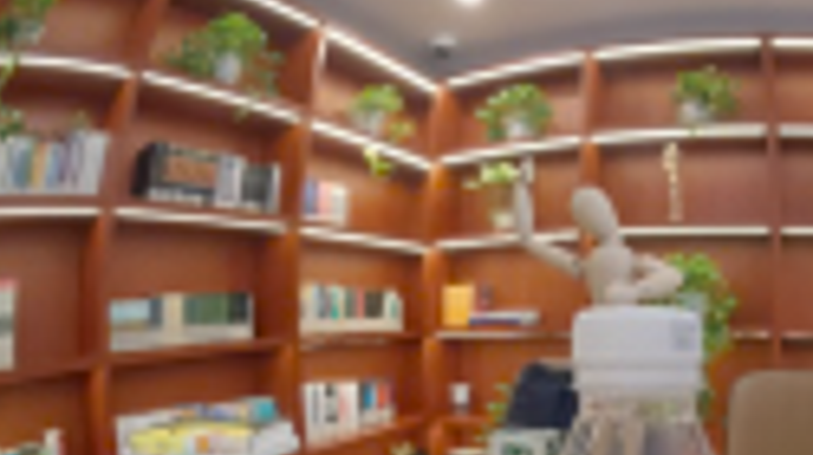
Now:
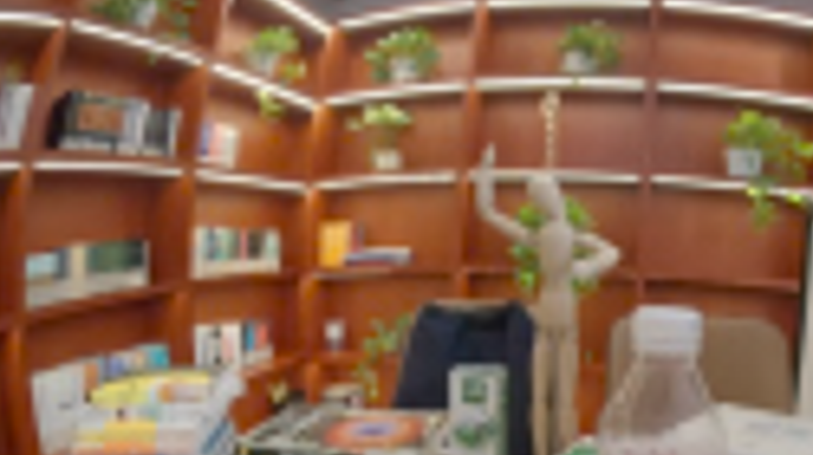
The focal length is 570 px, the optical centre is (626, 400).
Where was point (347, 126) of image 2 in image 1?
[465, 186]
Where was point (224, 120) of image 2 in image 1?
[331, 178]
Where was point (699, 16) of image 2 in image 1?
[812, 54]
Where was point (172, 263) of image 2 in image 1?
[278, 318]
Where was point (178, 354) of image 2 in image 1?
[286, 409]
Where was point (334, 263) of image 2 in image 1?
[458, 324]
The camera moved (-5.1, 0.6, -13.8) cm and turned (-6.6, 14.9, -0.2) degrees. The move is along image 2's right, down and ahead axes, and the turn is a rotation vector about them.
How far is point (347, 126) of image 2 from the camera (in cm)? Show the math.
Match in image 1: (465, 186)
Lens distortion: too large to triangulate
Estimated depth ≈ 232.1 cm
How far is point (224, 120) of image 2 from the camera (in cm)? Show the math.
Match in image 1: (331, 178)
Lens distortion: too large to triangulate
Estimated depth ≈ 171.4 cm
